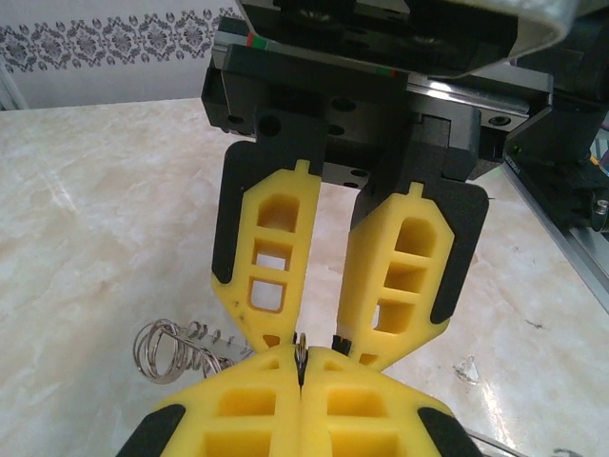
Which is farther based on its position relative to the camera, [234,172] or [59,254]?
[59,254]

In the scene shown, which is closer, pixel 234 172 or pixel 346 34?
pixel 346 34

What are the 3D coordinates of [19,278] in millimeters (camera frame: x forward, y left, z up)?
(308, 232, -39)

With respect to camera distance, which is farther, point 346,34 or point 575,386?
point 575,386

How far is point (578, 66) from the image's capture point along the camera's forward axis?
0.283 m

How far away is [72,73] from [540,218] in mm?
725

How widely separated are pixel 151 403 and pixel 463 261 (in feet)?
0.658

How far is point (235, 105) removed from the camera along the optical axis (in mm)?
112

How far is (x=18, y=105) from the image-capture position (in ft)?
2.170

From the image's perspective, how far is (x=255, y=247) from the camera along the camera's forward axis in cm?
10.4

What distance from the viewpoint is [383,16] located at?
2.50 inches

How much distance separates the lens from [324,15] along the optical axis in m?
0.069

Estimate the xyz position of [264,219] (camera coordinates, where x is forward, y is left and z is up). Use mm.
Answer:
(107, 10, 3)

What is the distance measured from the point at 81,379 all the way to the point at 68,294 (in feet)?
0.271

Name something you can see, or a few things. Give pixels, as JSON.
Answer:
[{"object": "small clear fragment", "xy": [465, 369]}]

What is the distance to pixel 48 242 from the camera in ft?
1.119

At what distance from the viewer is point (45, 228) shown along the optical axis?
0.356 metres

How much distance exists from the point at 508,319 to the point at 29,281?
36.5cm
